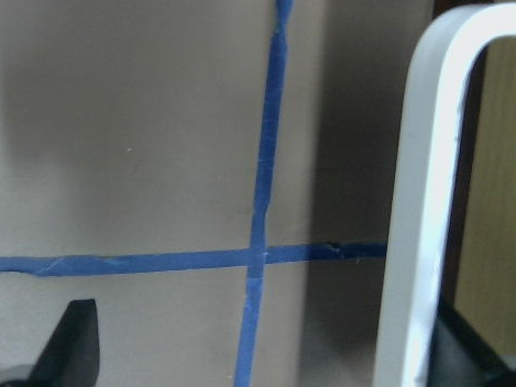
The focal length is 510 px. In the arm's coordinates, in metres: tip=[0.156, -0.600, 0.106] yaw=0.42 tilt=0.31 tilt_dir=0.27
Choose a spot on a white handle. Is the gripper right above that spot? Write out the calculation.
White handle: pixel (426, 189)
Where the gripper would land: (167, 202)
Offset right in the picture: about 0.053 m
Offset up in the picture: about 0.036 m
Picture right, in the arm's axes = (cos(yaw), sin(yaw)) = (cos(0.42), sin(0.42)) = (0.913, 0.408)
Picture up, in the arm's axes = (-sin(yaw), cos(yaw)) = (-0.408, 0.913)
Move = offset right * picture right + offset up * picture up = 0.053 * (0.913, 0.408) + 0.036 * (-0.408, 0.913) = (0.034, 0.054) m
New position = tip + move = (0.156, -0.600) + (0.034, 0.054) = (0.190, -0.546) m
Distance to move = sqrt(0.034^2 + 0.054^2) = 0.064 m
Lined up (within 0.02 m)? 0.064 >= 0.02, so no
